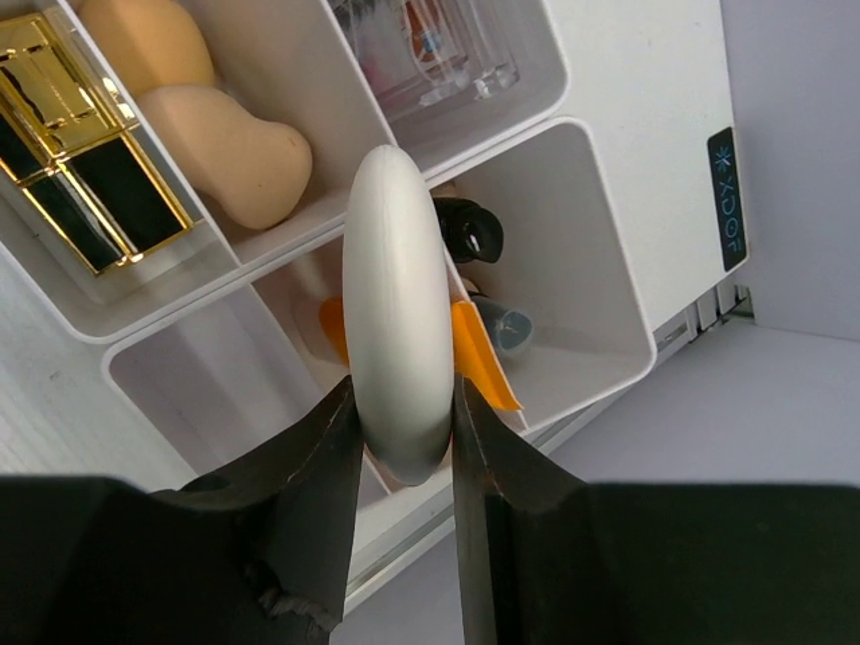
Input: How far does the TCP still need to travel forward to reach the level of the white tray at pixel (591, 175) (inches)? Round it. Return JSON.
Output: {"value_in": 2}
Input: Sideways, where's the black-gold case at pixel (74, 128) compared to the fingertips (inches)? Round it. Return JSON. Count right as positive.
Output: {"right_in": -4}
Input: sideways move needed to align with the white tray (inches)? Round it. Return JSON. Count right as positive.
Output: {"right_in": 2}
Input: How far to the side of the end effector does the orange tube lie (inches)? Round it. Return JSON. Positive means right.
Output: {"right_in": 1}
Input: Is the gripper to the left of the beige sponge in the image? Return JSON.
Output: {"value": false}
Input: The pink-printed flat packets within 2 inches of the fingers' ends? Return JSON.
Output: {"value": false}
